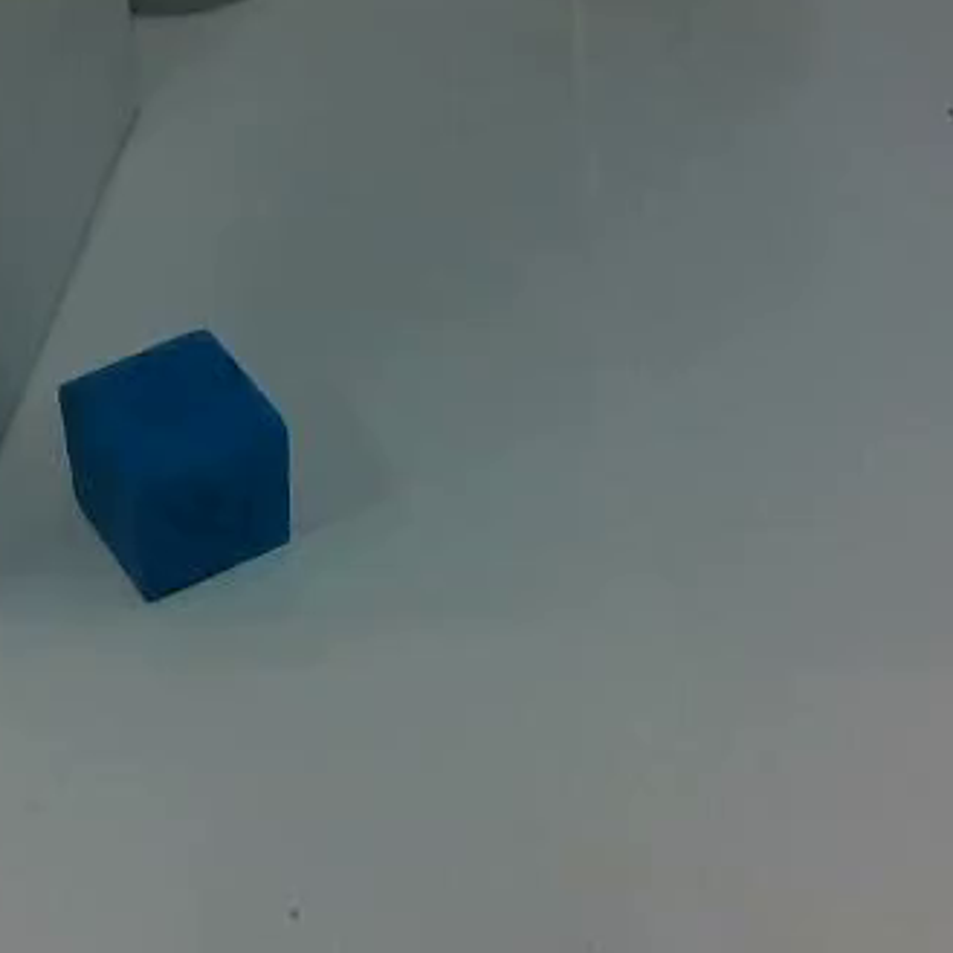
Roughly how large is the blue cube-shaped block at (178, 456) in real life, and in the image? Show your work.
Actual size ≈ 6.7 cm
Edges: (136, 357), (227, 569)
Size in the image = sqrt((227 - 136)^2 + (569 - 357)^2) = 231 px
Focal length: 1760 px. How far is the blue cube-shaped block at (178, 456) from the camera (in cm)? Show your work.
Depth = focal length * actual size / size in the image = 1760 * 6.7 / 231 = 51.0 cm
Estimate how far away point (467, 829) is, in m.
0.46
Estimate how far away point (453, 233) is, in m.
0.62
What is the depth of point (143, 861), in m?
0.46
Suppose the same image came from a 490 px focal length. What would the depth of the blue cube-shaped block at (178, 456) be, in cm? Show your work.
Depth = focal length * actual size / size in the image = 490 * 6.7 / 231 = 14.2 cm
